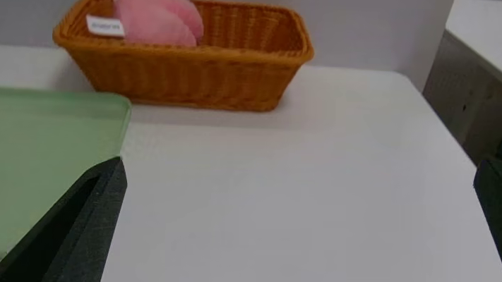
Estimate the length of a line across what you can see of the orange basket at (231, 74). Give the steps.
Real span ≈ 26.8 cm
Opposite edges: (56, 43), (306, 61)
Apparent span = √((306 − 56)² + (61 − 43)²) = 251 px
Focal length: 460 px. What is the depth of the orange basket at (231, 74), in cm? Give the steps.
Depth = focal length × real span ÷ apparent span = 460 × 26.8 ÷ 251 = 49.1 cm
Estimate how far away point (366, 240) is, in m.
0.408
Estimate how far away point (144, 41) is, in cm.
53.6
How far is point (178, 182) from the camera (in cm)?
44.5
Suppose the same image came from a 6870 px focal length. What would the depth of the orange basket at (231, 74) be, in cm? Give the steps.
Depth = focal length × real span ÷ apparent span = 6870 × 26.8 ÷ 251 = 733.5 cm
